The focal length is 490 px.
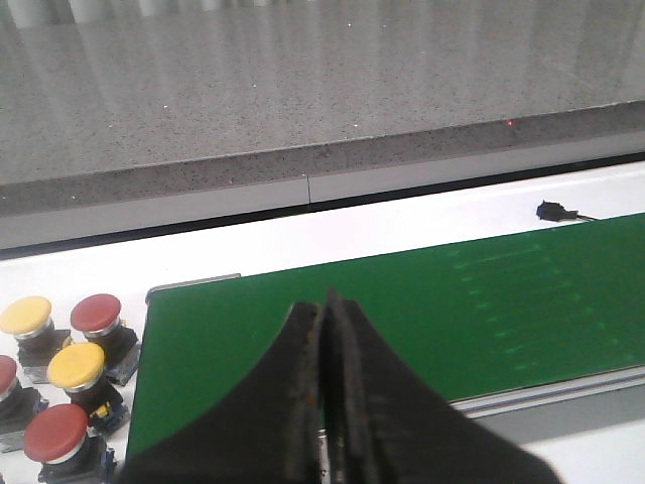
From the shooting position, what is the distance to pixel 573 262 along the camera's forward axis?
41.1 centimetres

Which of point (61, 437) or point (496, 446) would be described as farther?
point (61, 437)

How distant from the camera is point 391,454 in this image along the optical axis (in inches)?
2.38

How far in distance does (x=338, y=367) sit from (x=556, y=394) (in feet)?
0.951

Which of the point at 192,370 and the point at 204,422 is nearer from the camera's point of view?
the point at 204,422

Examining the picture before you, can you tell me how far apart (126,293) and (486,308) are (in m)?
0.354

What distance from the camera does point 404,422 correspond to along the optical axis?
0.222 feet

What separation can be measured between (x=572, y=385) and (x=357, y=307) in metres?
0.283

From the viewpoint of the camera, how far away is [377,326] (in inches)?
14.71

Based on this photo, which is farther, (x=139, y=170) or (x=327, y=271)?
(x=139, y=170)

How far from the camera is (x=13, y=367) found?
1.177 feet

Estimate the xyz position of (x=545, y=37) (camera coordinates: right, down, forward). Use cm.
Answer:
(34.4, -28.1, 77.1)

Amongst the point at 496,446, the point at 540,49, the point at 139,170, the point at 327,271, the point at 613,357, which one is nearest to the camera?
the point at 496,446

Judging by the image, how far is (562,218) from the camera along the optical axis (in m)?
0.569

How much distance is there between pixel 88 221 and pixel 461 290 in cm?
41.9

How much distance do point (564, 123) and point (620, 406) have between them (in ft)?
1.134

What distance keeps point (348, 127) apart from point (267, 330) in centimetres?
28.5

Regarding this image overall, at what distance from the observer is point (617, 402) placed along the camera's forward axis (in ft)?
1.164

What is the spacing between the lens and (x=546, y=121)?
1.912 ft

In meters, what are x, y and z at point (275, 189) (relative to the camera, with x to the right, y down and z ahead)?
(-0.057, -0.036, 0.586)

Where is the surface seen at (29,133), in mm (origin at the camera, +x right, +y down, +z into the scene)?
(-357, -104, 606)

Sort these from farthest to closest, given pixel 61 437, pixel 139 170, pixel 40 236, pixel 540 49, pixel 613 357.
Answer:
pixel 540 49, pixel 40 236, pixel 139 170, pixel 613 357, pixel 61 437

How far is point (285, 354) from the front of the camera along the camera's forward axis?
9.2 cm
